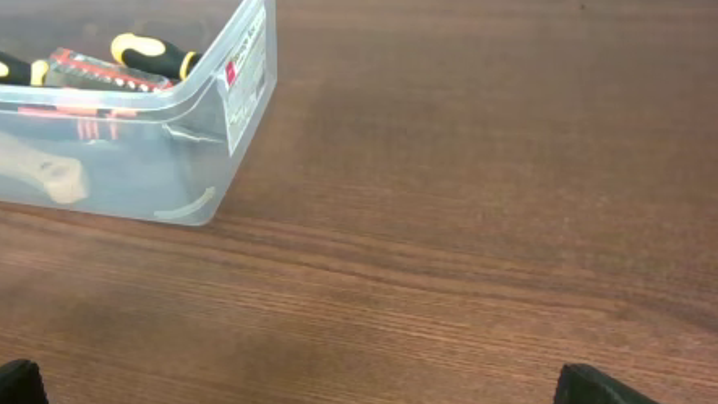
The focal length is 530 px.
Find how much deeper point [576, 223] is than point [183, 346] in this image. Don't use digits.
six centimetres
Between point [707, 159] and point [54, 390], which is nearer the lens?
point [54, 390]
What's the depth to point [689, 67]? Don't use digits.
forty-three centimetres
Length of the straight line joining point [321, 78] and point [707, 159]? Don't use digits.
twenty-six centimetres
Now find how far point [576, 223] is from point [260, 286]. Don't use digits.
eighteen centimetres
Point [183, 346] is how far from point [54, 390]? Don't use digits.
six centimetres
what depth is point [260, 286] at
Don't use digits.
twenty-eight centimetres
